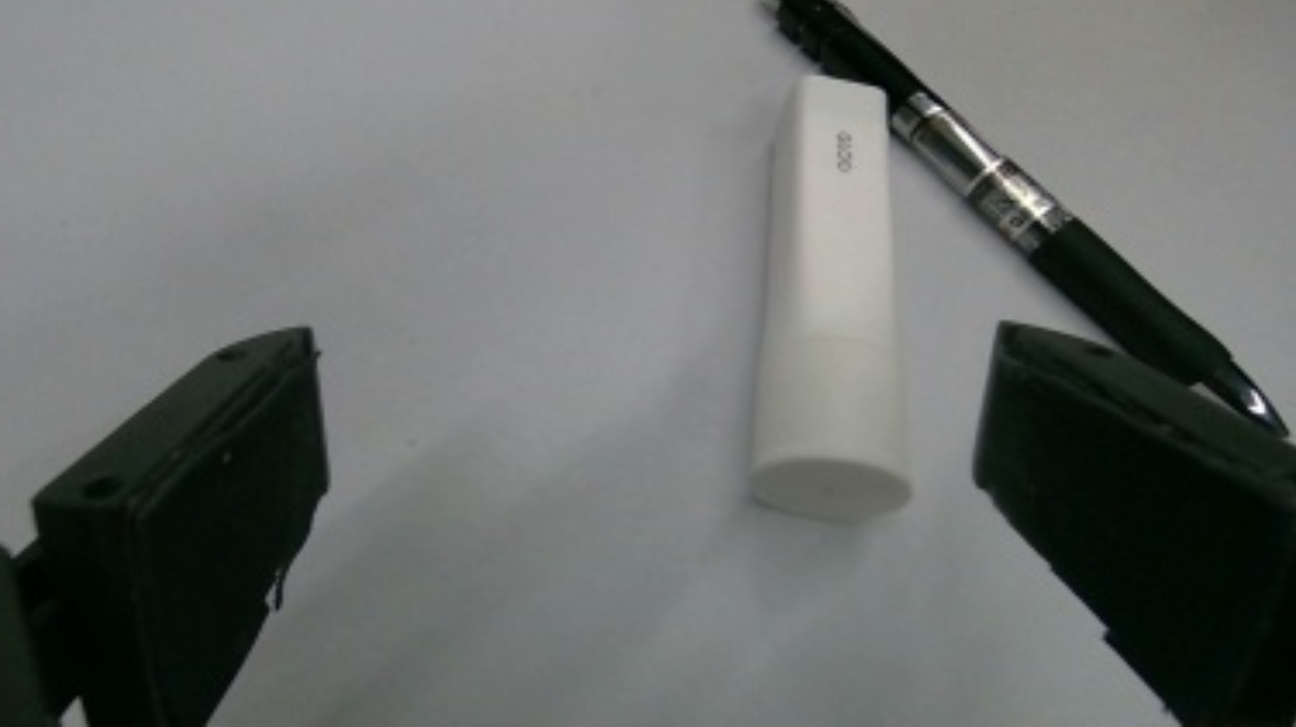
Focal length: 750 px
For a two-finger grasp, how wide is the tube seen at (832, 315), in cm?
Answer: 2.1 centimetres
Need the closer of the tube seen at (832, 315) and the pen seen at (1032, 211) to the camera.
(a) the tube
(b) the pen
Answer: (a)
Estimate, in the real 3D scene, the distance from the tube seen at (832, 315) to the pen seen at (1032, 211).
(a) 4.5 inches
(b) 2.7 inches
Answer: (b)
